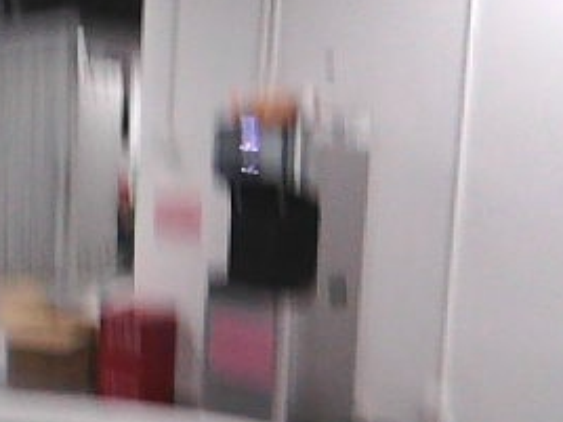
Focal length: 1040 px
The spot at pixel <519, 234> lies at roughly 3.63 m from the camera.
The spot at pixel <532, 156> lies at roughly 3.61 m from the camera.
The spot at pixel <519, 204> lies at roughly 3.63 m from the camera.
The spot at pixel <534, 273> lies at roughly 3.60 m from the camera.
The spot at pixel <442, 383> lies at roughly 3.80 m from the camera.
